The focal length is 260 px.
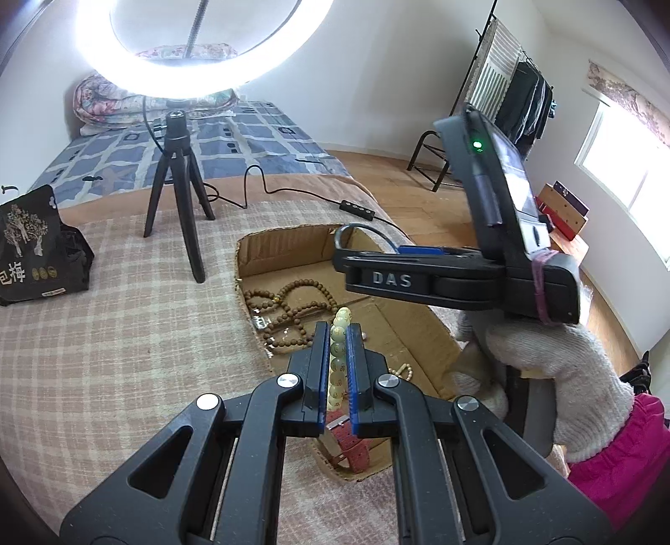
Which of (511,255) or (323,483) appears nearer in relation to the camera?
(511,255)

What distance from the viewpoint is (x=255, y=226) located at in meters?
0.391

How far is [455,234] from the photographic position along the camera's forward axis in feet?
4.317

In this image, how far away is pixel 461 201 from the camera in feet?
5.800

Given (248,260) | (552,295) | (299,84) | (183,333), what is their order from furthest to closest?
(299,84), (248,260), (183,333), (552,295)

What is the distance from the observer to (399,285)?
122mm

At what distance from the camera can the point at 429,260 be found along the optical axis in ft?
0.379

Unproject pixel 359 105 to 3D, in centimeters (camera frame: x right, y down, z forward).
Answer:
(16.9, -111.0, 155.3)

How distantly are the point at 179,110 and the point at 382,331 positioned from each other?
0.348m

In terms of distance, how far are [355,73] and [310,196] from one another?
141.5 cm

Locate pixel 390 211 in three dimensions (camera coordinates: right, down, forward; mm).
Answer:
(277, -267, 1279)

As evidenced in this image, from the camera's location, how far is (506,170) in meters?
0.093

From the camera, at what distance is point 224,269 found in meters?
0.316

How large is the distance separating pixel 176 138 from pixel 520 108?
230.7cm

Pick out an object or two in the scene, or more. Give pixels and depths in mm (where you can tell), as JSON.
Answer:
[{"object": "pale green bead bracelet", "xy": [337, 361]}, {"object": "red strap", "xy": [350, 445], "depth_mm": 150}, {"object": "shallow cardboard box", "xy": [289, 241], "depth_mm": 314}]

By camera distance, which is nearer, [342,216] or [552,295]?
[552,295]

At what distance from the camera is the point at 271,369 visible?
0.585ft

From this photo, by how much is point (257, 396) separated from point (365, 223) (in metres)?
0.436
